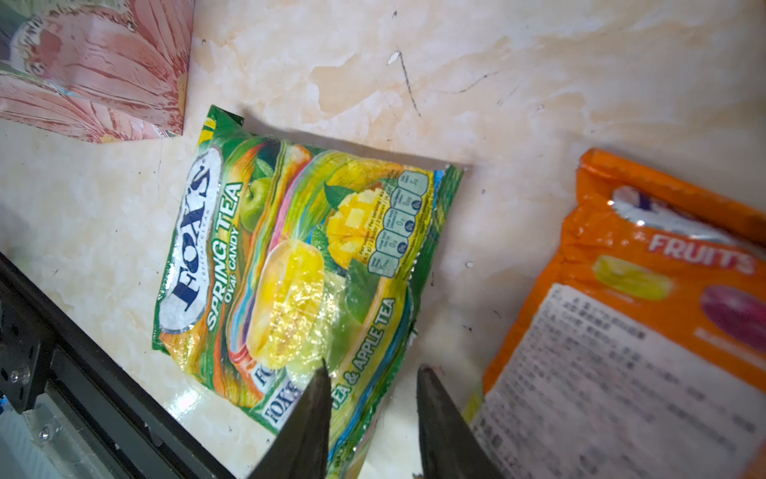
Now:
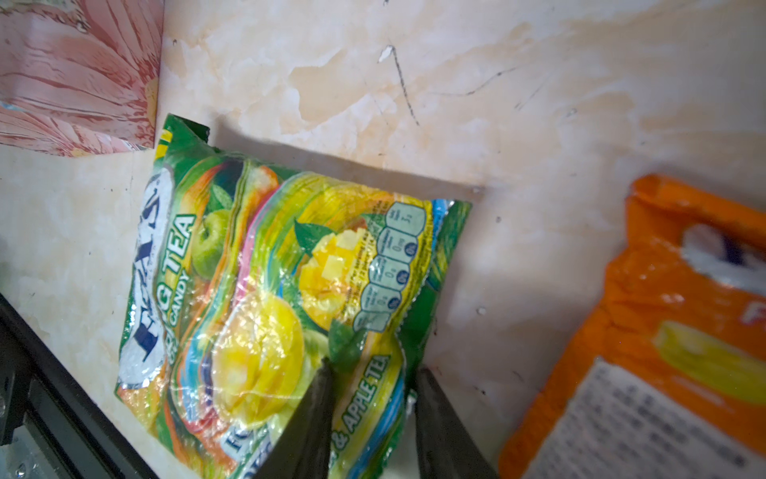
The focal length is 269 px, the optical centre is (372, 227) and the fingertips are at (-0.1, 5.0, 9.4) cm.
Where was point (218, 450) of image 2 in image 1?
[250, 380]
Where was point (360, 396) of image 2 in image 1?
[369, 342]
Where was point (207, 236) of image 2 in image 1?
[252, 198]
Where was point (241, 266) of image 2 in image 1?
[277, 220]
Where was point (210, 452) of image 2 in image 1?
[244, 380]
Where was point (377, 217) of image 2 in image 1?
[391, 180]
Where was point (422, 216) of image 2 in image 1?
[425, 181]
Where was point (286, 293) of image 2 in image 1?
[314, 240]
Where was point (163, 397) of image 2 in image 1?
[216, 329]
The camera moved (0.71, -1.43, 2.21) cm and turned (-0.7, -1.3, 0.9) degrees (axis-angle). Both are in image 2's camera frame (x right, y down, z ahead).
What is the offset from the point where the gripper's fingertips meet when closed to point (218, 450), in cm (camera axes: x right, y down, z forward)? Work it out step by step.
Same point in image 1: (250, 380)
Lens distortion: small
Corrected for the turn = (250, 380) rotated by (0.7, 1.3, -0.9) degrees = (260, 376)
Shift in y = 376 - 450 = -74 px
Pixels from centre = 376 - 227 = 149 px
Depth = (focal length · move down - pixels from centre · move ahead) / shift = (269 · (-1.43) - 149 · 2.21) / (-74) = (-384.67 - 329.29) / (-74) = -713.96 / (-74) = 9.6 cm
Right of the camera ≈ -5.5 cm
Down from the camera ≈ 7.5 cm
From the fingertips = (right, down, depth) - fingertips = (-5.5, 7.5, 9.6) - (-0.1, 5.0, 9.4) = (-5.4, 2.5, 0.2) cm
Between the fingers? no
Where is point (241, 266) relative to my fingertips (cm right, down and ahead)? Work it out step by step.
Same point in image 1: (277, 220)
Lens distortion: small, but non-square pixels can throw off triangulation
Depth ≈ 9.3 cm
Right of the camera = (x - centre x) · depth / focal length = (241 - 372) · 9.3 / 269 = -4.5 cm
Down from the camera = (y - centre y) · depth / focal length = (266 - 227) · 9.3 / 269 = 1.3 cm
From the fingertips = (right, down, depth) - fingertips = (-4.5, 1.3, 9.3) - (-0.1, 5.0, 9.4) = (-4.4, -3.7, -0.1) cm
Between the fingers? no
